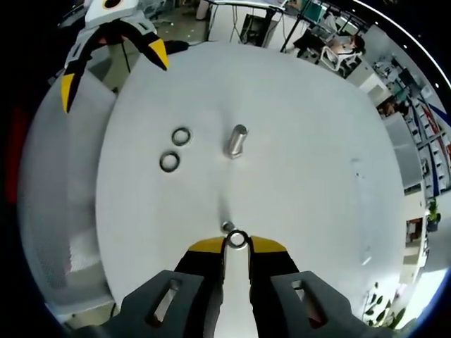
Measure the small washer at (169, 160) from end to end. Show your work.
Actual size ≈ 3.5 cm
Edges: (161, 169), (177, 153)
Size in the image = √((177 − 161)² + (169 − 153)²) = 23 px
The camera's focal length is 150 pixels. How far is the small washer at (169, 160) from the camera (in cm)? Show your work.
Depth = focal length × actual size / size in the image = 150 × 3.5 / 23 = 22.8 cm
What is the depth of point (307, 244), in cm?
22.2
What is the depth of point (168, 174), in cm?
21.7
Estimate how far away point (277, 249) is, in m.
0.08
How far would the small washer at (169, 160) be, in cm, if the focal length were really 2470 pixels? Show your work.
Depth = focal length × actual size / size in the image = 2470 × 3.5 / 23 = 375.9 cm
